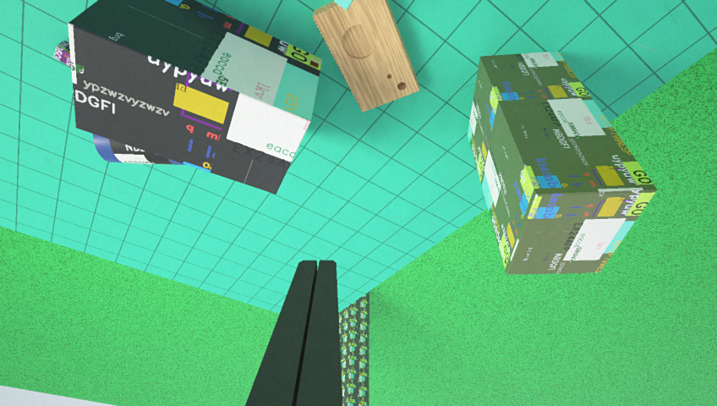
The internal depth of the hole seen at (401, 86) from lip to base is 0.008 metres.
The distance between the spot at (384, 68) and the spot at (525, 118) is 0.129 metres.
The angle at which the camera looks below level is 43°.
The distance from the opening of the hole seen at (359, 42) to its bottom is 0.003 metres.
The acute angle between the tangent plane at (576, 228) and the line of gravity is 90°.
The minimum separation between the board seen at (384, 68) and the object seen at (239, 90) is 0.014 metres.
